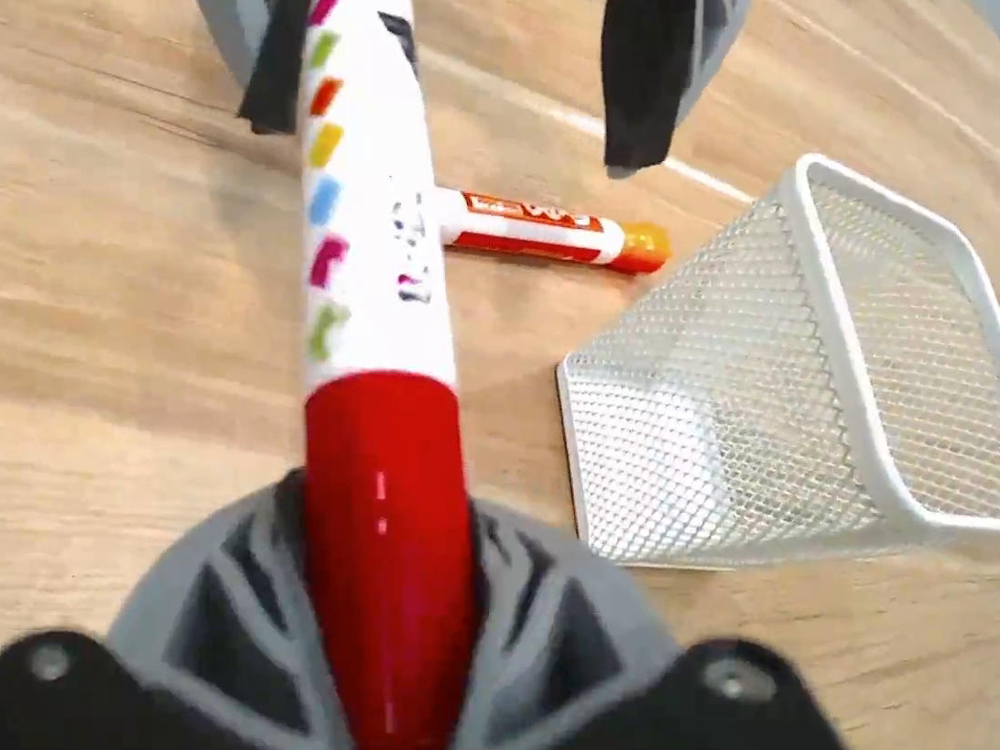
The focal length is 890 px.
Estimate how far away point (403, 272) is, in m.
0.099
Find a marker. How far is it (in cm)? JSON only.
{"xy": [388, 519], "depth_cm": 8.5}
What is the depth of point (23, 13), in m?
0.250
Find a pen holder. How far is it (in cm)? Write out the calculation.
Position in the image: (811, 393)
Edges: (784, 178), (821, 555)
Apparent span = sqrt((821 - 784)^2 + (555 - 178)^2) = 379 px
Real span: about 9.2 cm
Distance from the camera = focal length * real span / apparent span = 890 * 9.2 / 379 = 21.6 cm
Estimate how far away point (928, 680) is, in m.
0.331
